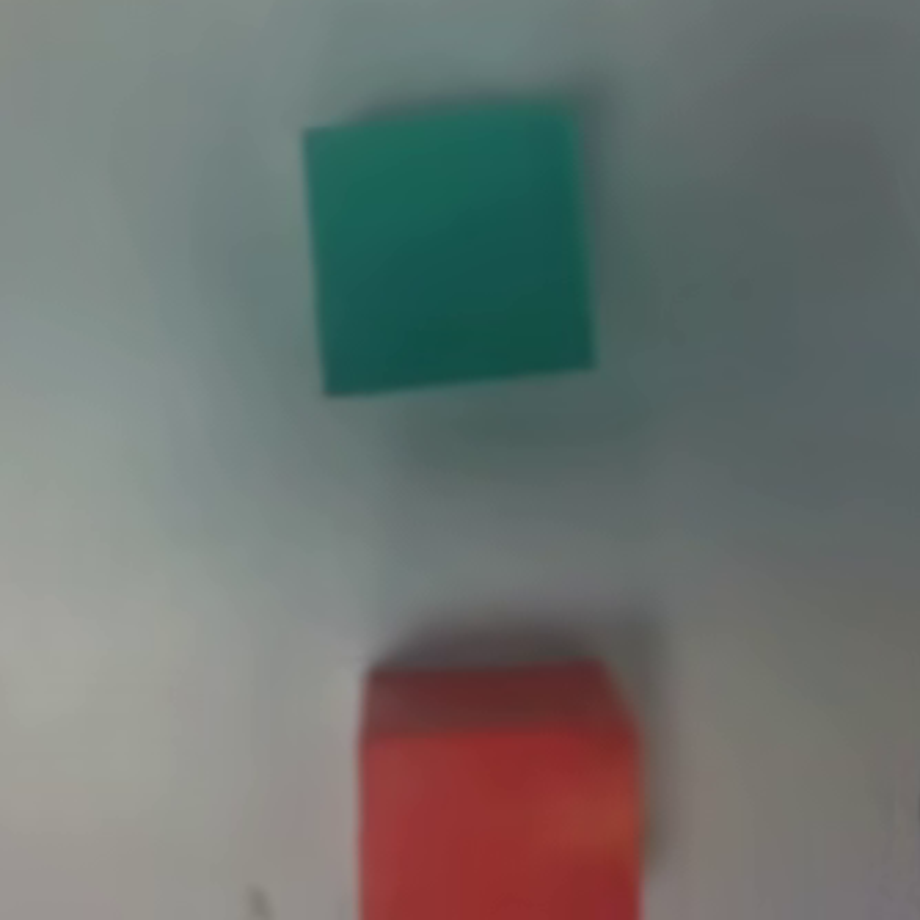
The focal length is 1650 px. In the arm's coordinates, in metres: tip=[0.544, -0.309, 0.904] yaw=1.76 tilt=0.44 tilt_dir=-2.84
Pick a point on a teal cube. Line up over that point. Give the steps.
Teal cube: at (447, 216)
Where the gripper would land: (435, 509)
Gap right in the picture ~ 0.002 m
Gap up in the picture ~ 0.043 m
Picture right, in the arm's axes = (cos(yaw), sin(yaw)) = (cos(1.76), sin(1.76)) = (-0.188, 0.982)
Picture up, in the arm's axes = (-sin(yaw), cos(yaw)) = (-0.982, -0.188)
Move = gap right * picture right + gap up * picture up = 0.002 * (-0.188, 0.982) + 0.043 * (-0.982, -0.188) = (-0.043, -0.006) m
Target = tip + move = (0.544, -0.309) + (-0.043, -0.006) = (0.501, -0.315) m
Distance to move = sqrt((-0.043)**2 + (-0.006)**2) = 0.043 m
Lined up already (within 0.02 m)? 0.043 >= 0.02, so no
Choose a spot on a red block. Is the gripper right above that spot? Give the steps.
Red block: at (502, 769)
Where the gripper would land: (435, 509)
Gap right in the picture ~ 0.009 m
Gap up in the picture ~ -0.033 m
Picture right, in the arm's axes = (cos(yaw), sin(yaw)) = (cos(1.76), sin(1.76)) = (-0.188, 0.982)
Picture up, in the arm's axes = (-sin(yaw), cos(yaw)) = (-0.982, -0.188)
Move = gap right * picture right + gap up * picture up = 0.009 * (-0.188, 0.982) + (-0.033) * (-0.982, -0.188) = (0.031, 0.015) m
Target = tip + move = (0.544, -0.309) + (0.031, 0.015) = (0.575, -0.294) m
Distance to move = sqrt(0.031**2 + 0.015**2) = 0.034 m
Lined up (within 0.02 m)? 0.034 >= 0.02, so no
